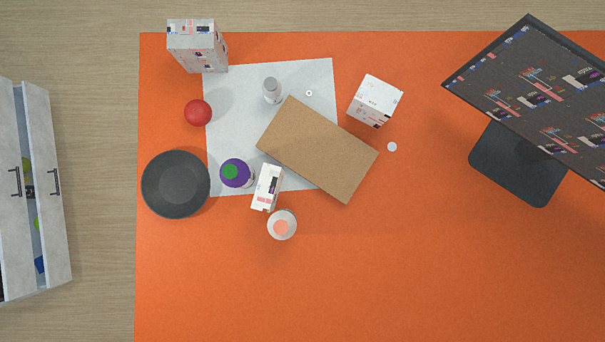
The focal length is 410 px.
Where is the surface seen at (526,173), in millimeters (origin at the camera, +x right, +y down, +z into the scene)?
(541, 6, 985)

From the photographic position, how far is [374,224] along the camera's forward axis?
986mm

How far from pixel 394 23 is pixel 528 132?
3.976 ft

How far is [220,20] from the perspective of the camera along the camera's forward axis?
1.890 m

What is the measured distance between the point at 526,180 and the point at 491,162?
0.310ft

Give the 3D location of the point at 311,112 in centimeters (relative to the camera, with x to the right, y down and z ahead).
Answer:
(2.1, -13.8, 97.2)

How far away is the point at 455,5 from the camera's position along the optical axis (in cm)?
190.0

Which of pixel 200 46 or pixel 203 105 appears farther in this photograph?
pixel 203 105

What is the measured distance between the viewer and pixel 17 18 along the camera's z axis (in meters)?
1.886

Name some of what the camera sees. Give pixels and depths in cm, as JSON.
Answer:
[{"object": "box", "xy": [374, 101], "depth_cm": 84.7}, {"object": "bottle", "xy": [237, 174], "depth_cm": 81.7}]

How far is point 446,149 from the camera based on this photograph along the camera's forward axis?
0.998 m

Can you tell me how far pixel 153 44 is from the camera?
1011 mm

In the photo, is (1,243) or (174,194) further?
(1,243)

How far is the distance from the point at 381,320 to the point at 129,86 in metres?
1.522

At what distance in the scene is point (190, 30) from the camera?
2.762 ft

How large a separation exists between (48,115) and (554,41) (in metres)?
1.756

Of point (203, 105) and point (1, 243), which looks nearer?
point (203, 105)

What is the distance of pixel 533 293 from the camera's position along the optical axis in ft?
3.205
